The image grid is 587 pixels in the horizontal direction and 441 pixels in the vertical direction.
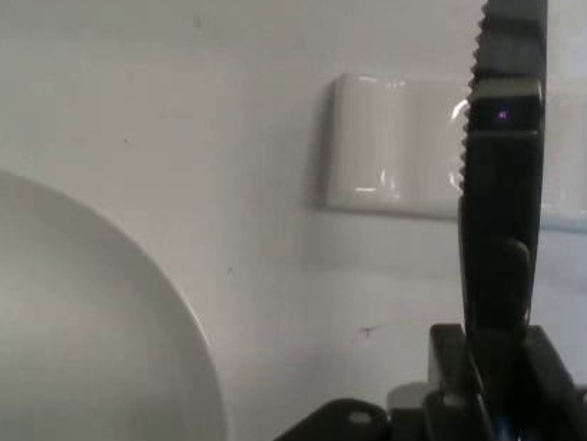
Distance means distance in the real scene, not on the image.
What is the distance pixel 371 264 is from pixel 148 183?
0.081 m

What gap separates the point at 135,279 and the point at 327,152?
0.253 ft

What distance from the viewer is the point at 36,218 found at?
0.280m

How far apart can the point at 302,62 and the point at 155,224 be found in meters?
0.074

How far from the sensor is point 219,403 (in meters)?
0.275

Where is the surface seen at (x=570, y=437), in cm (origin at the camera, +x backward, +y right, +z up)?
(-12.9, 4.2, -3.3)

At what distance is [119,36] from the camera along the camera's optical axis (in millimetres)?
295

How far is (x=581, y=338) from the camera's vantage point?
11.69 inches

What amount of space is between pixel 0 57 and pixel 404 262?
0.496 ft

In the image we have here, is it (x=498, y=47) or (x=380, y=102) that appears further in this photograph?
(x=380, y=102)

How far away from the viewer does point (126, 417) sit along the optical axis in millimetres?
287

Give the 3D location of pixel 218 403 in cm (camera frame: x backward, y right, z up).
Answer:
(-27.6, -2.4, -5.8)

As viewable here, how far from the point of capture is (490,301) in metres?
0.170

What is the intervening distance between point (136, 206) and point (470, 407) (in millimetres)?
183

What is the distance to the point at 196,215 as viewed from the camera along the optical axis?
0.295 m

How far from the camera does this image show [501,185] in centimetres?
16.4

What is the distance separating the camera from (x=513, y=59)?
16.1cm

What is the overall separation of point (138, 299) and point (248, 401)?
0.169 feet

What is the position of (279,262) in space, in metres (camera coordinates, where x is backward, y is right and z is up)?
(-0.296, -0.005, -0.014)

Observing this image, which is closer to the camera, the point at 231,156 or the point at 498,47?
the point at 498,47
